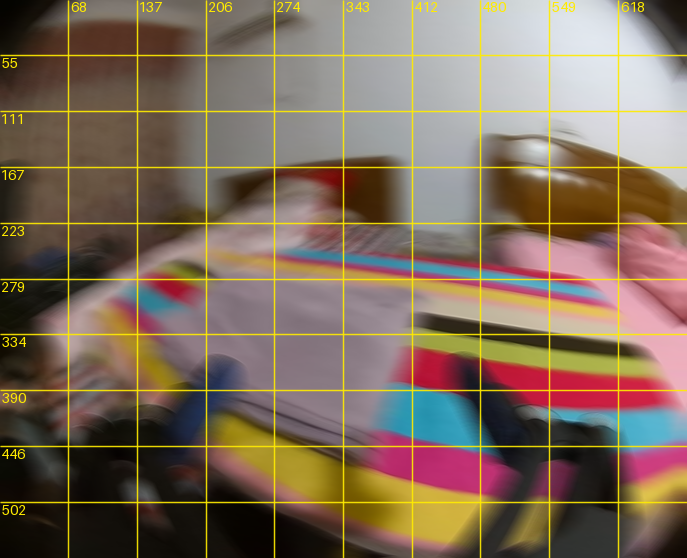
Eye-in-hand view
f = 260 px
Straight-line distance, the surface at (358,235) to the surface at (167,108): 214 cm.
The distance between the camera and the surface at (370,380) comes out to 21 cm.
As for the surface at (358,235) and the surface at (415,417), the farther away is the surface at (358,235).
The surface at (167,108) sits 160 cm from the camera.
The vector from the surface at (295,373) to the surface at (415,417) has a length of 11 cm.
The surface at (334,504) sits 14 cm from the camera.
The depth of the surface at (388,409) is 22 cm.
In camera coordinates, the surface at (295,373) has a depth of 22 cm.
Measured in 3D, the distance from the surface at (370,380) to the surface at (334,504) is 11 cm.
